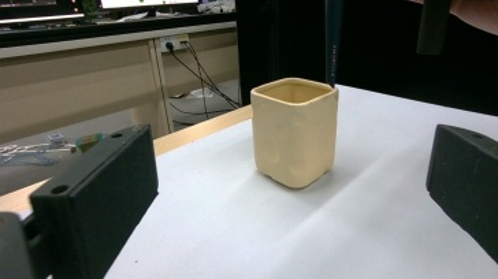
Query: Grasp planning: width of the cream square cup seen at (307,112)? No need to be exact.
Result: Around 10 cm, I'd say.
